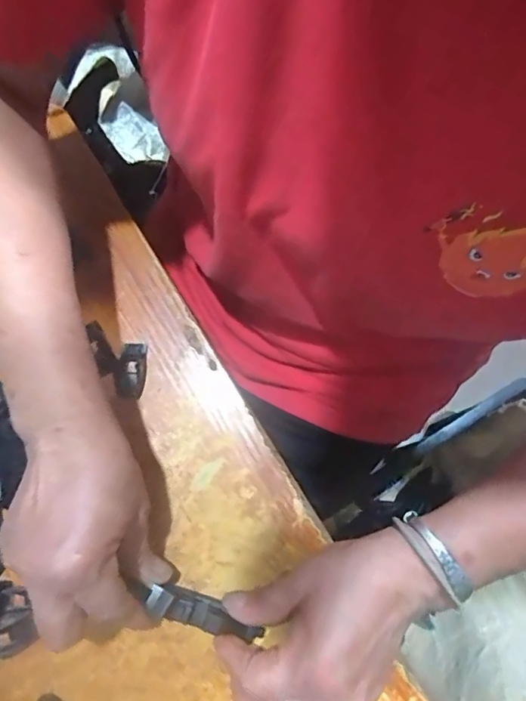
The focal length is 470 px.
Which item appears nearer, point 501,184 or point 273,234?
point 501,184

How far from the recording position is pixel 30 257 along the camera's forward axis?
279 millimetres

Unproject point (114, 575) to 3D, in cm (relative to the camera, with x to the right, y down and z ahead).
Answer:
(-8.1, 12.3, 25.9)

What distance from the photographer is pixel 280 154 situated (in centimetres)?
24.4

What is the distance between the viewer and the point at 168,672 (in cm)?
31.2

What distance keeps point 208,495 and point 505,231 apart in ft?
0.818

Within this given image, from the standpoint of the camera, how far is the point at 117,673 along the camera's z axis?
31.1cm

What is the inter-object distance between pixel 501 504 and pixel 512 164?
0.192 meters

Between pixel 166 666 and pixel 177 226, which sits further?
pixel 177 226

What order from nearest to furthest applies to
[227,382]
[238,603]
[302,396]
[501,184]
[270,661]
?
[501,184], [270,661], [238,603], [227,382], [302,396]

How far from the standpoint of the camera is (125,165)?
1.873 ft

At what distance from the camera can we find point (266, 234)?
11.50 inches

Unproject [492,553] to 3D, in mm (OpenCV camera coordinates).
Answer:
(134, 118, 276)

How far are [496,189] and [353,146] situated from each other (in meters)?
0.068

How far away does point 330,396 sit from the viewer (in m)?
0.423

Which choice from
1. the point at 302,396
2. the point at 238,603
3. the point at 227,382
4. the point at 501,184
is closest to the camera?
the point at 501,184

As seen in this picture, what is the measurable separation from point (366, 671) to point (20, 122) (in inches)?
14.46

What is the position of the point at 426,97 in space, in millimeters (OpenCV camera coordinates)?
(68, -106, 198)

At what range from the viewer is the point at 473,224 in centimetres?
22.0

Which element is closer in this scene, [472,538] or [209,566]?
[472,538]

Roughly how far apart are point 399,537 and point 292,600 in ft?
0.248

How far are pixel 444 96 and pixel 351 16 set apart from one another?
49 mm

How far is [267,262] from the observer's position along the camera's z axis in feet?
1.039
